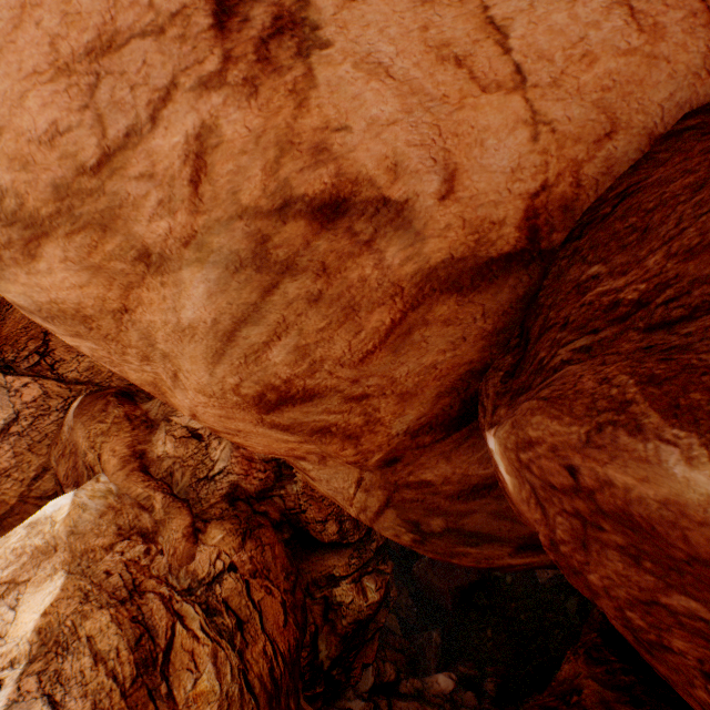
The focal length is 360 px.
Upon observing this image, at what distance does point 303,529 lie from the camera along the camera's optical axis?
46.8ft

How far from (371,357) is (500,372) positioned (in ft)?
5.55

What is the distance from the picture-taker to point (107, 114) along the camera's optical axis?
4.09m

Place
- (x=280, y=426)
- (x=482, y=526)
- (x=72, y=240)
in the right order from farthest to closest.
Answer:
(x=482, y=526), (x=280, y=426), (x=72, y=240)

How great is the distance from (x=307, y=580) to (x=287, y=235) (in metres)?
14.1

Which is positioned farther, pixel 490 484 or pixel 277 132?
pixel 490 484

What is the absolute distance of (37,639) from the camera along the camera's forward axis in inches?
331

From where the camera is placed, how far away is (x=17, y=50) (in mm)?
3893

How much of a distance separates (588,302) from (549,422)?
130 cm

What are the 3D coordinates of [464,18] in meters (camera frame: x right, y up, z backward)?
(1.17, 3.61, -3.81)

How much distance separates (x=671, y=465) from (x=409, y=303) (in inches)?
113

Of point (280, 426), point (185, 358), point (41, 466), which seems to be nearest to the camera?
point (185, 358)

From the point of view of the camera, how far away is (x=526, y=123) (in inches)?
153

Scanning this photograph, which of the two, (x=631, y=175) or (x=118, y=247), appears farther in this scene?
(x=118, y=247)

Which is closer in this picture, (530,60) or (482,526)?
(530,60)

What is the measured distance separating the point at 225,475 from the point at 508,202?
12.7 meters

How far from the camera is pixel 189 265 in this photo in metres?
4.71

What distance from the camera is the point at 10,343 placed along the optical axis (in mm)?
15109

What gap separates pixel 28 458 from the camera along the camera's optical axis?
1399 cm

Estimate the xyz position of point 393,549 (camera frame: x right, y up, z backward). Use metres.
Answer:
(3.25, -16.52, -30.12)

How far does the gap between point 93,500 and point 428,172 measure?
43.3 feet

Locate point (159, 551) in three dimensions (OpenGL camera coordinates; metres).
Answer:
(-6.01, -6.05, -10.90)

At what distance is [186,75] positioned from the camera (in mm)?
3879
